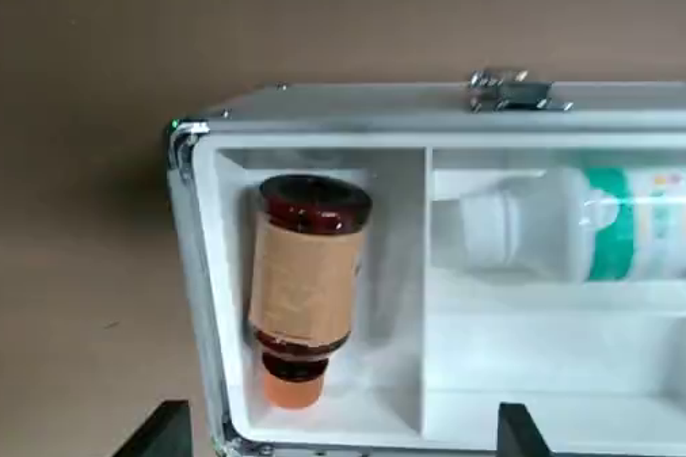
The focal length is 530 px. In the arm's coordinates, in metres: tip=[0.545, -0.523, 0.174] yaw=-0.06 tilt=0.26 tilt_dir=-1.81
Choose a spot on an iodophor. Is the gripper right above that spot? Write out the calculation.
Iodophor: pixel (307, 275)
Spot straight below the gripper: (369, 275)
Gap right in the image ≈ -0.021 m
Gap up in the image ≈ 0.020 m
Image right, in the arm's axes = (cos(yaw), sin(yaw)) = (cos(-0.06), sin(-0.06)) = (0.998, -0.060)
Image up, in the arm's axes = (-sin(yaw), cos(yaw)) = (0.060, 0.998)
Move = gap right × image right + gap up × image up = -0.021 × (0.998, -0.060) + 0.020 × (0.060, 0.998) = (-0.020, 0.021) m
Goal = tip + move = (0.545, -0.523) + (-0.020, 0.021) = (0.525, -0.502) m
Distance to move = √((-0.020)² + 0.021²) = 0.029 m
Lined up (within 0.02 m)? 0.029 ≥ 0.02, so no
